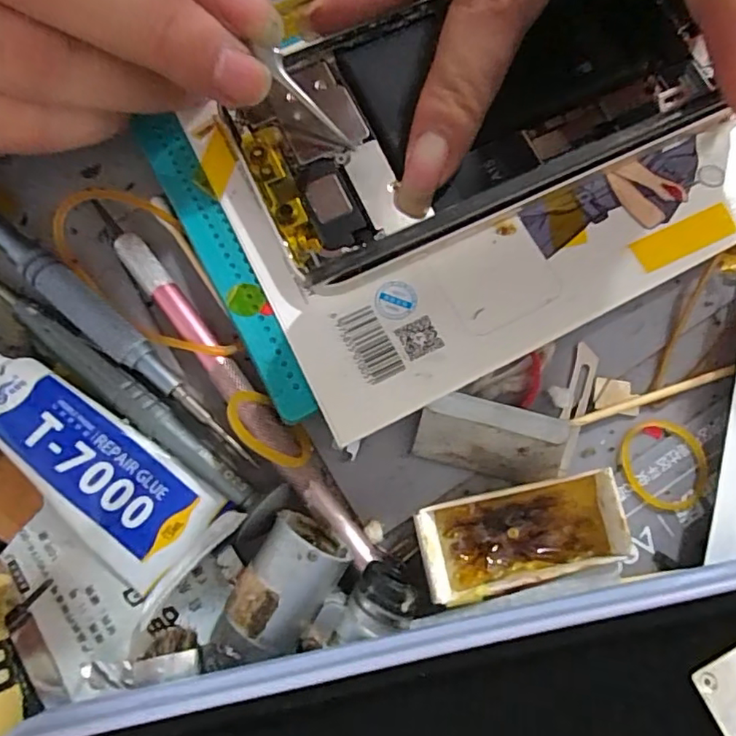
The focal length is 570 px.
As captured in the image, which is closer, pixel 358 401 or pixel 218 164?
pixel 358 401

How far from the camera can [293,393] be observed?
0.492ft

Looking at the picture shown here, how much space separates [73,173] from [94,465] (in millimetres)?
92

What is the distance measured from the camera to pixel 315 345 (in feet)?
0.500

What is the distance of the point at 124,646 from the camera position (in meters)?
0.138

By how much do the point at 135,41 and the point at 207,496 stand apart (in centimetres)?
10.7

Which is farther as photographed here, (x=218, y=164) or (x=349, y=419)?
(x=218, y=164)

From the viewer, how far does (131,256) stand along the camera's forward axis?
16.4 centimetres

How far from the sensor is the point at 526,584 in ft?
0.421

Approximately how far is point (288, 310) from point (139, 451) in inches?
2.05

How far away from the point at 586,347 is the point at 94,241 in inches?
5.80

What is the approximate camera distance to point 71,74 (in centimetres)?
13.1

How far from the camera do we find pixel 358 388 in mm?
148

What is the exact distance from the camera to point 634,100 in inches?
6.32

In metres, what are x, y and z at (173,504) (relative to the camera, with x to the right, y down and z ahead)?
(-0.049, 0.034, 0.147)

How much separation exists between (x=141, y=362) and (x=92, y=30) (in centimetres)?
7.8

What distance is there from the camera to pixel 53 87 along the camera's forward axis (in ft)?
0.427

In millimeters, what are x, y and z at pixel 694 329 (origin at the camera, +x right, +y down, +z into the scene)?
(93, -11, 156)

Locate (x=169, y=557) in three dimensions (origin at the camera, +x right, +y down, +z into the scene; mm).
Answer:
(-48, 46, 143)

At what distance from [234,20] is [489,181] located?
77mm

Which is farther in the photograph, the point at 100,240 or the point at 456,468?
the point at 100,240
